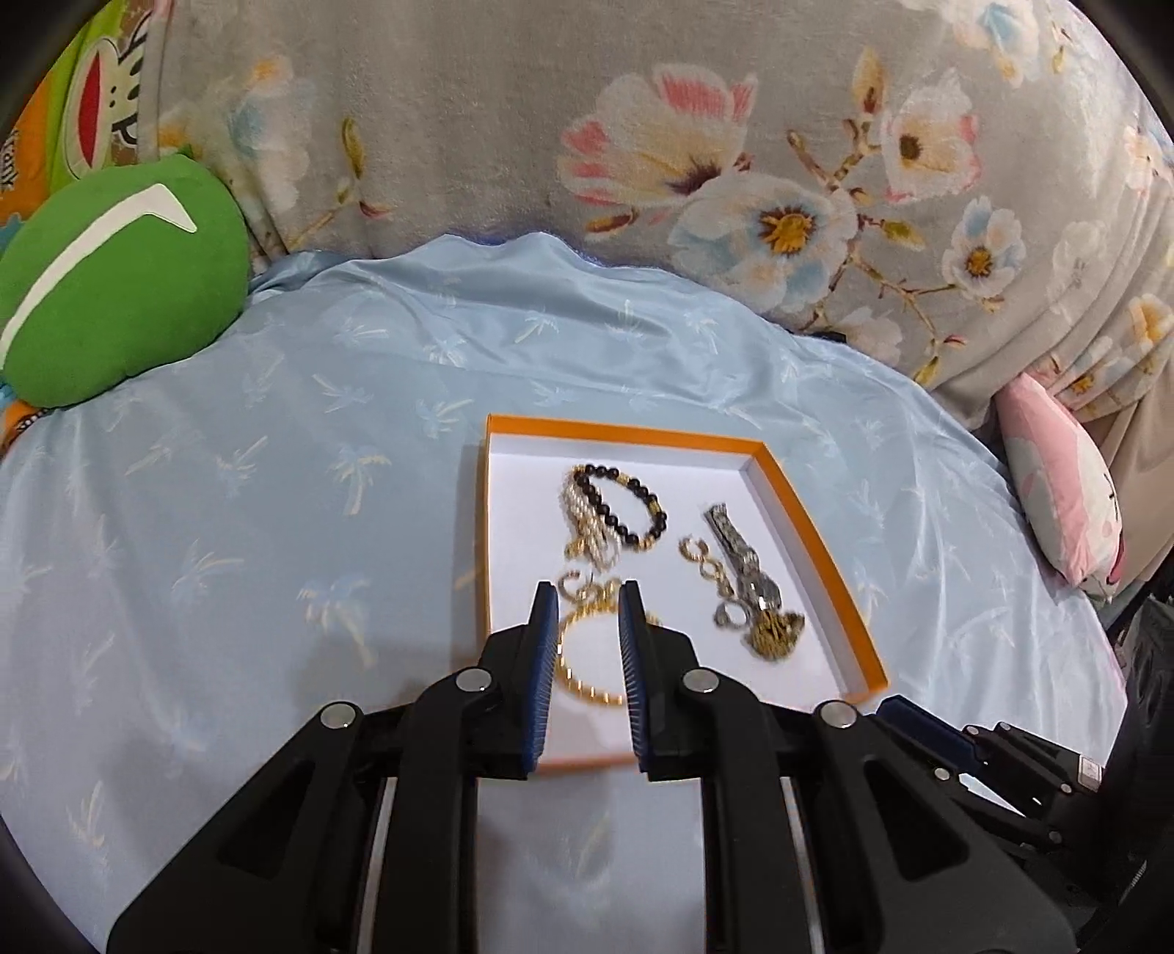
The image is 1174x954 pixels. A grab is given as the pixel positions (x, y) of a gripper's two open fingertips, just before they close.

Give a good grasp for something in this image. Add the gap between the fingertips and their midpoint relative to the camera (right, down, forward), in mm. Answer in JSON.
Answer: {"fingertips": [[710, 555], [771, 564]], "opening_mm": 46, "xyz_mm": [98, 53, 272]}

